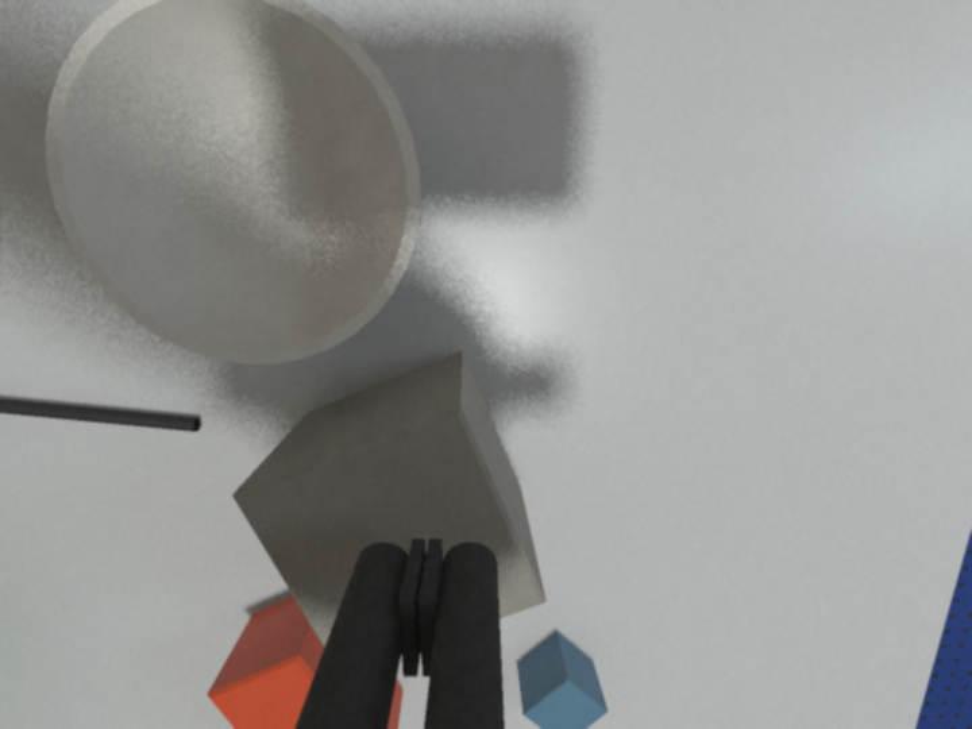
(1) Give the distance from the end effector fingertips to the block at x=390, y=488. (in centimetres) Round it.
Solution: 2
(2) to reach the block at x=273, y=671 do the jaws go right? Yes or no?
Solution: No.
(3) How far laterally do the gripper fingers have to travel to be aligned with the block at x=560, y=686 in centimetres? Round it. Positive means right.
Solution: 3
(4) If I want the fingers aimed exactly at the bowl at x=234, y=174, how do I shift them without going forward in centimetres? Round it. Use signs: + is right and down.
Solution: [-5, -7]
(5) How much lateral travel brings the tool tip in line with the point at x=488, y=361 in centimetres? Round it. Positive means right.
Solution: 1
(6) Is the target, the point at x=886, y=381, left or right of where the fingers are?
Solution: right
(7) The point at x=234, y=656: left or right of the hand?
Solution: left
